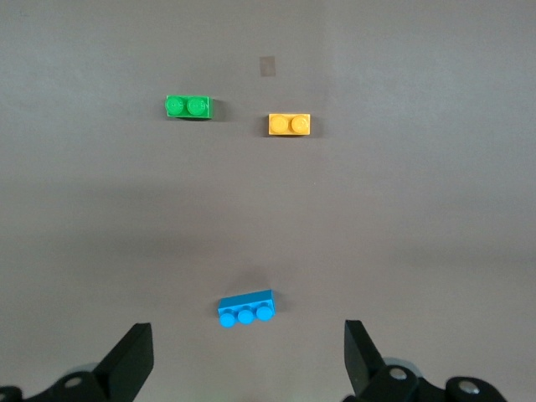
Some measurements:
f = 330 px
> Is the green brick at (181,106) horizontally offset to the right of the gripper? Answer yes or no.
No.
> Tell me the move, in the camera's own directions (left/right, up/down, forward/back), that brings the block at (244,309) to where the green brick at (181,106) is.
0.087 m left, 0.320 m up, 0.075 m back.
